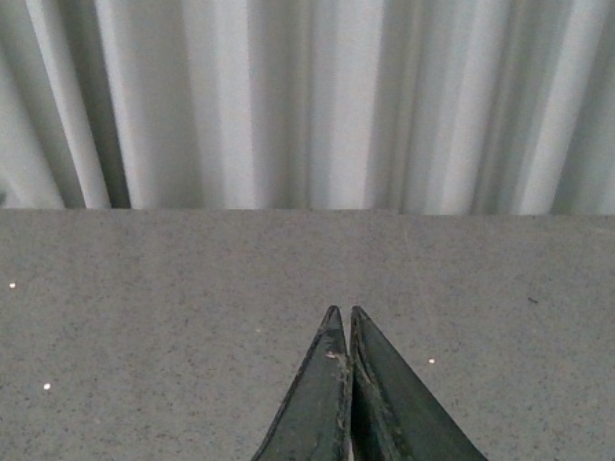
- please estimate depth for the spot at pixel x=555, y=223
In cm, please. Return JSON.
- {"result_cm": 66.1}
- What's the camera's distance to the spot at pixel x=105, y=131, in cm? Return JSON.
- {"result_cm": 64.1}
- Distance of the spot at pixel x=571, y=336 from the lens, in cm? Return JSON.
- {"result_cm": 50.3}
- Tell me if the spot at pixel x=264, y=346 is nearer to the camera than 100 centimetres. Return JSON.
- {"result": true}
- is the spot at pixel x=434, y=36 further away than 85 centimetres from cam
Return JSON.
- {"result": false}
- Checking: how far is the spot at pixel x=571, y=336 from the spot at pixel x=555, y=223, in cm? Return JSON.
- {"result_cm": 19.7}
